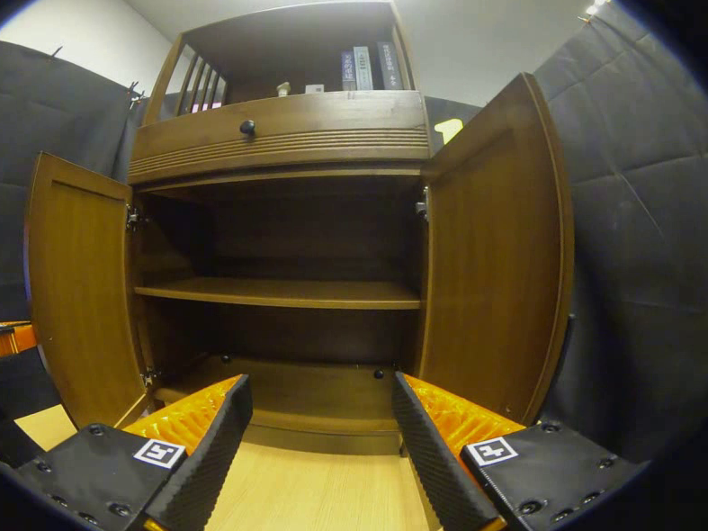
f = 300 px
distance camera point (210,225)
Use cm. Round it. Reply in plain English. About 75 cm.
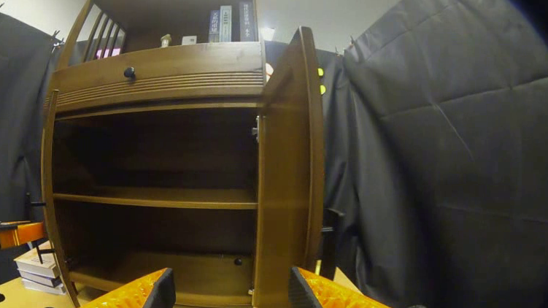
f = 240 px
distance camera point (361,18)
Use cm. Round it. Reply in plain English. About 132 cm.
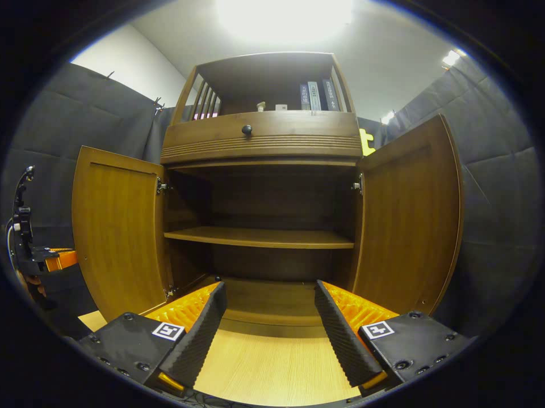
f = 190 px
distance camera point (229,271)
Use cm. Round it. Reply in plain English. About 80 cm.
